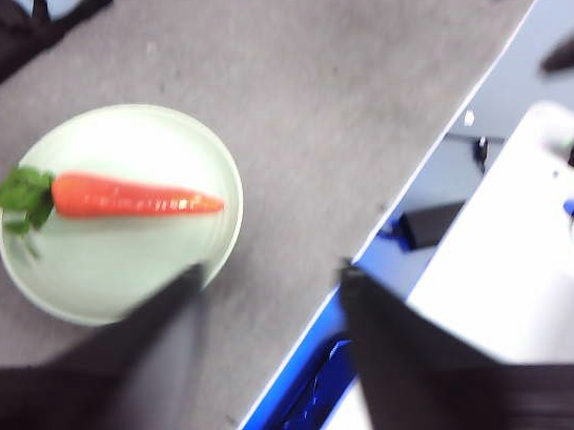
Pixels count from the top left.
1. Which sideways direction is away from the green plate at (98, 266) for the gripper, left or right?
right
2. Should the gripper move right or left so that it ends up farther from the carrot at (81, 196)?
right
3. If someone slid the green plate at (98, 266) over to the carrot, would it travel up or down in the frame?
up
